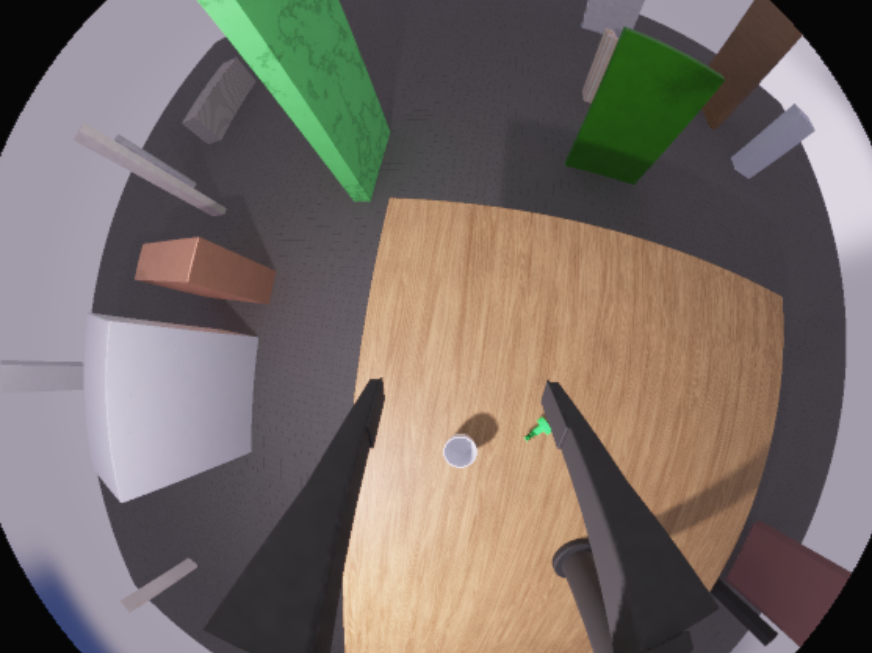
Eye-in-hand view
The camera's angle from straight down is 8 degrees.
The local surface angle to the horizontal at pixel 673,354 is 0 degrees.
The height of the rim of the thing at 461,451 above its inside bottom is 41 mm.
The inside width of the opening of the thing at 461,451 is 45 mm.
